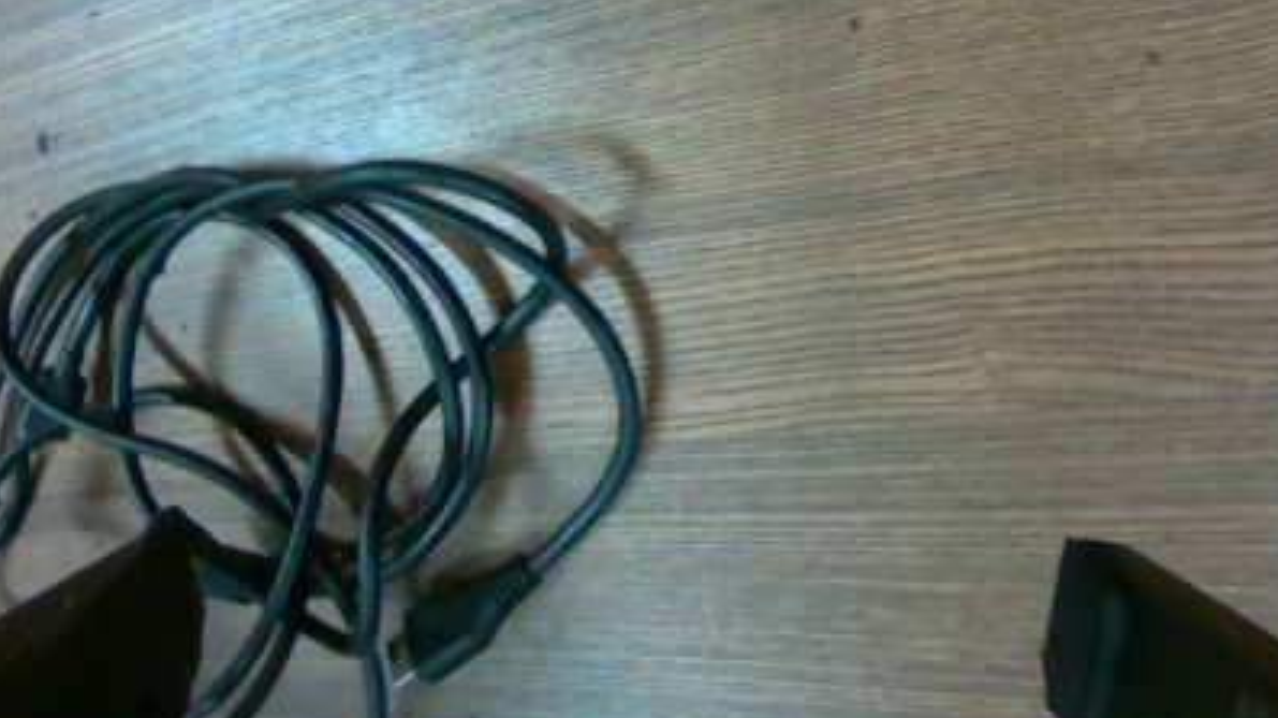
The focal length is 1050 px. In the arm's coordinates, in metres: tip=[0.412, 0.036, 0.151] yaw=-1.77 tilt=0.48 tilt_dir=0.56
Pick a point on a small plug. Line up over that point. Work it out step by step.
Small plug: at (461, 613)
Spot straight below the gripper: (873, 301)
Offset right in the picture ≈ -0.111 m
Offset up in the picture ≈ -0.097 m
Picture right, in the arm's axes = (cos(yaw), sin(yaw)) = (cos(-1.77), sin(-1.77)) = (-0.198, -0.980)
Picture up, in the arm's axes = (-sin(yaw), cos(yaw)) = (0.980, -0.198)
Move = offset right * picture right + offset up * picture up = -0.111 * (-0.198, -0.980) + (-0.097) * (0.980, -0.198) = (-0.073, 0.128) m
Goal = tip + move = (0.412, 0.036) + (-0.073, 0.128) = (0.339, 0.164) m
Length of the move = sqrt((-0.073)^2 + 0.128^2) = 0.147 m
Lined up before moving (within 0.02 m)? 0.147 >= 0.02, so no
